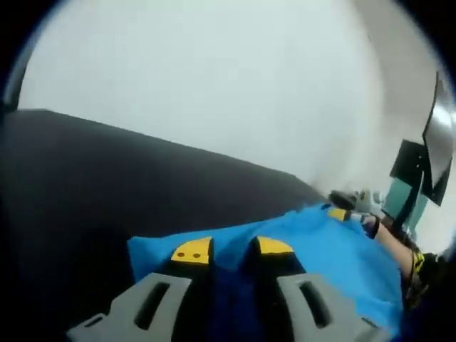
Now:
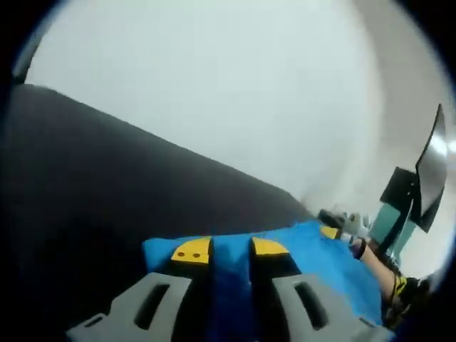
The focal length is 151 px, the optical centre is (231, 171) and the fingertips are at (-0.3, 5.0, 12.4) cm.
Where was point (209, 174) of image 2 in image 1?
[211, 167]
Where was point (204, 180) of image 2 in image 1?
[204, 173]
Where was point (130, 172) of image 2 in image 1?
[128, 174]
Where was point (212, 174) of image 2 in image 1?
[214, 167]
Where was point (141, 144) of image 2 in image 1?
[141, 148]
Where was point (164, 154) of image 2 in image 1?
[163, 154]
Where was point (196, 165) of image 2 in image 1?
[197, 160]
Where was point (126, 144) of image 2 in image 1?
[125, 150]
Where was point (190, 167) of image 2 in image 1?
[190, 162]
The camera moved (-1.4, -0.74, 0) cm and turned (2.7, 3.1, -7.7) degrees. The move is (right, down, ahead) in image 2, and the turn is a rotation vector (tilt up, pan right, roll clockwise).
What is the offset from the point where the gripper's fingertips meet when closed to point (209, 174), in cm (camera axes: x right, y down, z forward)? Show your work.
In image 1: (211, 167)
Lens distortion: small
With the camera's turn undone = (211, 167) rotated by (-2.7, -3.1, 7.7) degrees = (203, 171)
Disparity in x = 203 - 209 = -6 px, too small to triangulate
Estimated depth: about 32.4 cm
Right of the camera = (x - centre x) * depth / focal length = (209 - 231) * 32.4 / 151 = -4.7 cm
Down from the camera = (y - centre y) * depth / focal length = (174 - 171) * 32.4 / 151 = 0.6 cm
From the fingertips = (right, down, depth) - fingertips = (-4.7, 0.6, 32.4) - (-0.3, 5.0, 12.4) = (-4.4, -4.4, 20.0) cm
Is that point where the fingertips would close? no
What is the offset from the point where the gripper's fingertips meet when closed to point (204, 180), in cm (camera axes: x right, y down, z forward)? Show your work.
In image 1: (204, 173)
Lens distortion: small
With the camera's turn undone = (204, 173) rotated by (-2.7, -3.1, 7.7) degrees = (195, 176)
Disparity in x = 195 - 204 = -9 px, too small to triangulate
Estimated depth: about 27.9 cm
Right of the camera = (x - centre x) * depth / focal length = (204 - 231) * 27.9 / 151 = -5.0 cm
Down from the camera = (y - centre y) * depth / focal length = (180 - 171) * 27.9 / 151 = 1.7 cm
From the fingertips = (right, down, depth) - fingertips = (-5.0, 1.7, 27.9) - (-0.3, 5.0, 12.4) = (-4.7, -3.3, 15.5) cm
Is that point where the fingertips would close? no
